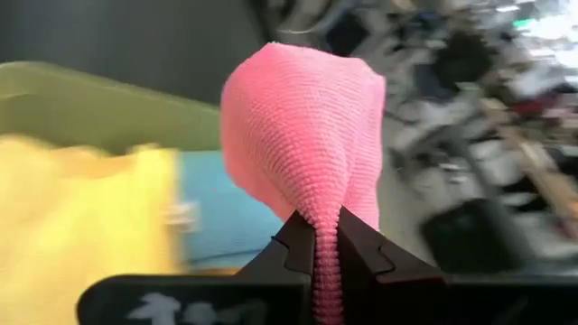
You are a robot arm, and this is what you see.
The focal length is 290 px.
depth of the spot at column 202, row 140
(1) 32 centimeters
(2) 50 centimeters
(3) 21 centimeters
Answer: 3
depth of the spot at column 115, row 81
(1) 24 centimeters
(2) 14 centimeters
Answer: 1
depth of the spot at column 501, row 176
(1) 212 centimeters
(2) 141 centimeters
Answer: 1
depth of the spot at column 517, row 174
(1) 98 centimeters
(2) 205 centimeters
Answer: 2
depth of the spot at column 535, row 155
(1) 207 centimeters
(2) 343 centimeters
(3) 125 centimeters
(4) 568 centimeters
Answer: 1
